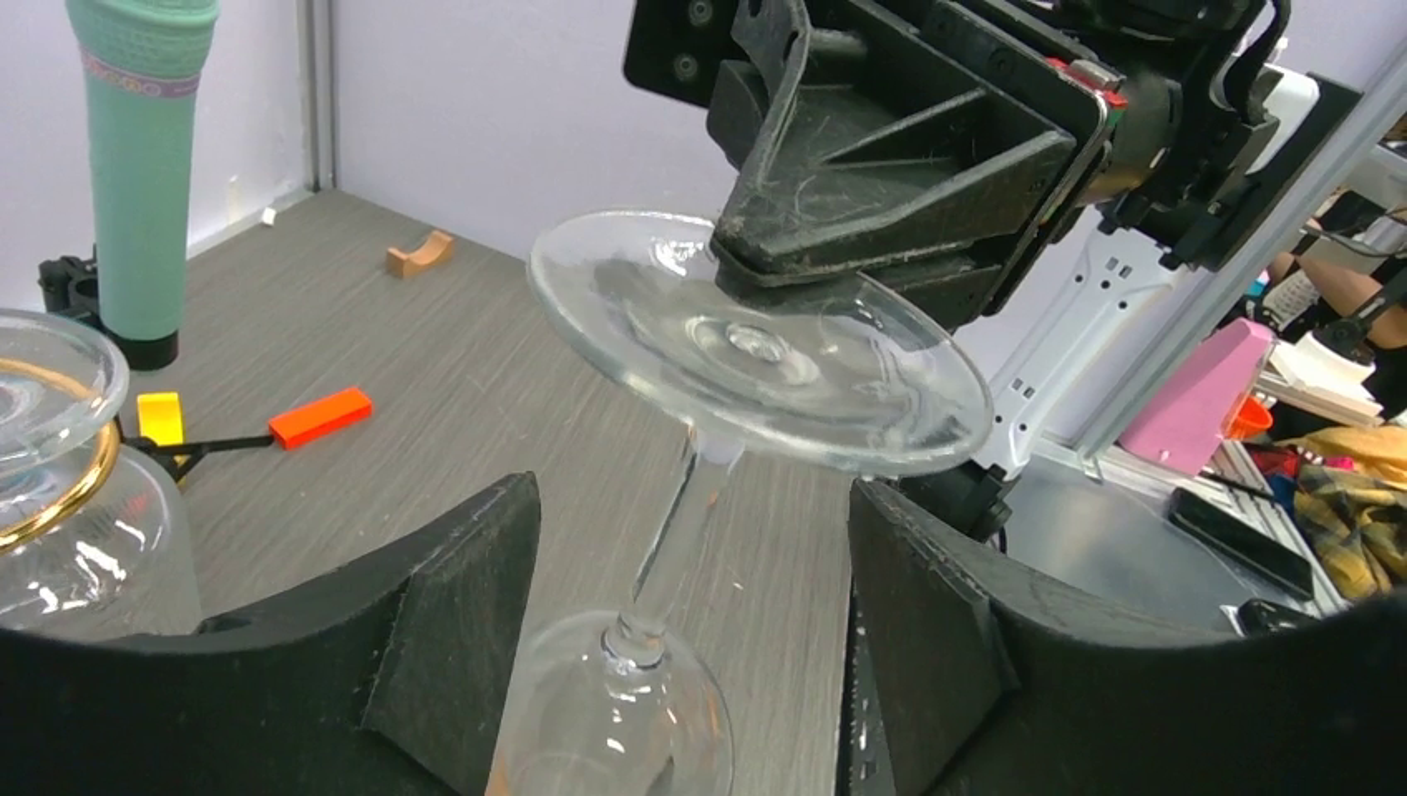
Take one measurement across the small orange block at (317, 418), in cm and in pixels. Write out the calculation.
True size ≈ 7.6 cm
Edge pixels: (276, 435), (368, 398)
Apparent size = √((368 - 276)² + (435 - 398)²) = 99 px
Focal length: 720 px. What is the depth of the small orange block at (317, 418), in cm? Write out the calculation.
Distance = focal length × true size / apparent size = 720 × 7.6 / 99 = 55.3 cm
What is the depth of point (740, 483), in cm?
68.8
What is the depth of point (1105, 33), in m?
0.219
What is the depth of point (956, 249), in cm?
15.2
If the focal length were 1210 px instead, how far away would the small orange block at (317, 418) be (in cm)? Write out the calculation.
Distance = focal length × true size / apparent size = 1210 × 7.6 / 99 = 92.9 cm
